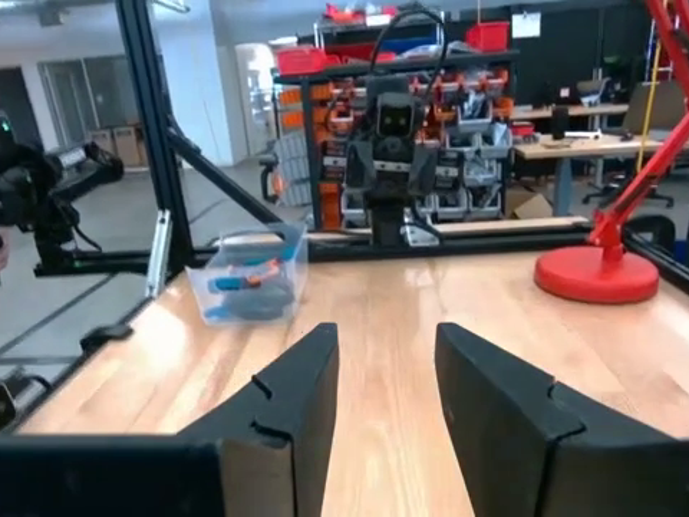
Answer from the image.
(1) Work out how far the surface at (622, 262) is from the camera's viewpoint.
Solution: 61.1 centimeters
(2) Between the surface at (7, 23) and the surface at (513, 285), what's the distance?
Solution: 621.3 centimeters
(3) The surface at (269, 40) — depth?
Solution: 498.8 centimeters
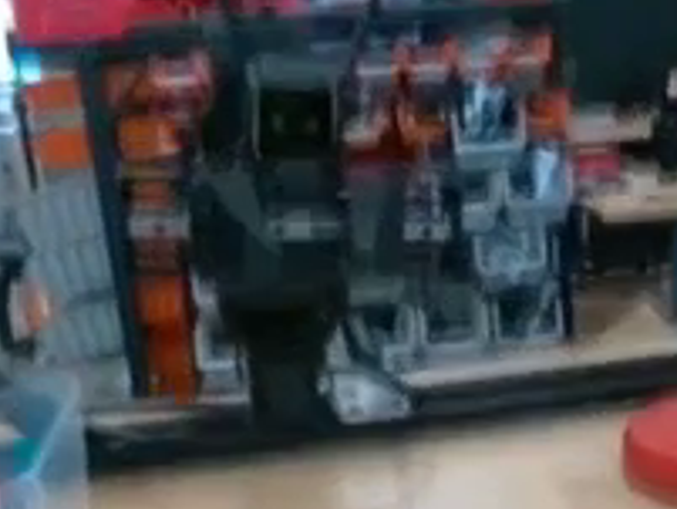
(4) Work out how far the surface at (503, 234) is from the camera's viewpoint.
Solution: 231.1 centimeters
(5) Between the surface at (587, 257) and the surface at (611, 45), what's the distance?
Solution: 217.3 centimeters
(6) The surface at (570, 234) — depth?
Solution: 238.4 centimeters
